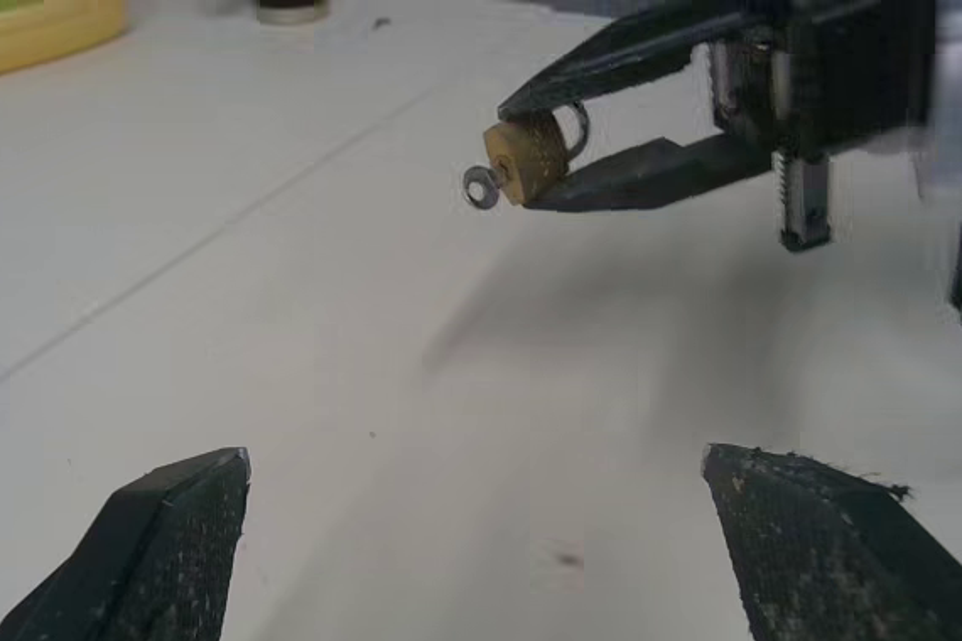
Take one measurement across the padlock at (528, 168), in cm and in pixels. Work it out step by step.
Actual span ≈ 2.3 cm
Opposite edges: (520, 118), (534, 200)
Span in the image = √((534 - 520)² + (200 - 118)²) = 83 px
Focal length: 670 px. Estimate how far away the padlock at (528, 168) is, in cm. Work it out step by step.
Depth = focal length · actual span / span in the image = 670 · 2.3 / 83 = 18.6 cm
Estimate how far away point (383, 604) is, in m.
0.19
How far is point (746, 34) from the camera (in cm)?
16.8
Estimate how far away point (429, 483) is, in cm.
21.8
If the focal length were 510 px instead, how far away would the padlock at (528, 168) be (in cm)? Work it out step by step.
Depth = focal length · actual span / span in the image = 510 · 2.3 / 83 = 14.1 cm
